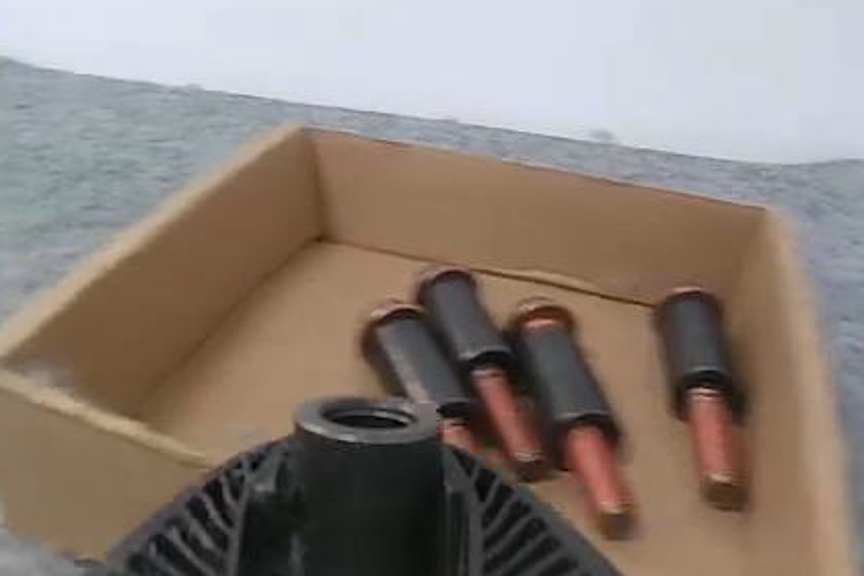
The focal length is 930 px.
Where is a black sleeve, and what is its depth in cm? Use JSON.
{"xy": [358, 550], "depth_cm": 11.1}
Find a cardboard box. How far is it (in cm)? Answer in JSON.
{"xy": [77, 459], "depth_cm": 16.8}
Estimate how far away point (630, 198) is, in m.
0.270
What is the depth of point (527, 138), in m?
0.431
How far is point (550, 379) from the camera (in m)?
0.217
